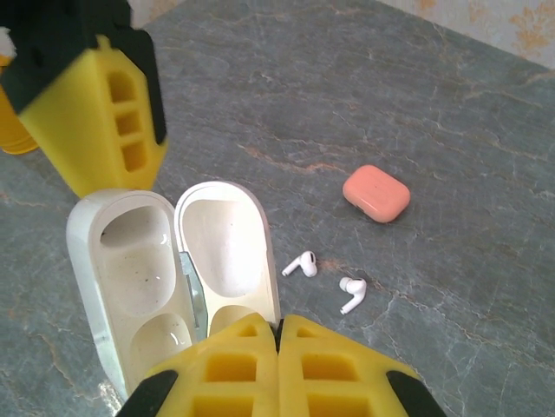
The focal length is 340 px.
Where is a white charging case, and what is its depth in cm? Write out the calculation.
Location: (145, 271)
Endpoints: (83, 303), (271, 249)
Span in pixels = sqrt((271 - 83)^2 + (303 - 249)^2) = 196 px
Physical span: about 4.8 cm
Distance from the camera = focal length * physical span / span in pixels = 340 * 4.8 / 196 = 8.3 cm
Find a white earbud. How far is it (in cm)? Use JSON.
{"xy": [355, 287], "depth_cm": 28.3}
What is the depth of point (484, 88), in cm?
38.4
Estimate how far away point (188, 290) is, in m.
0.091
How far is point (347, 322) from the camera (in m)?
0.284
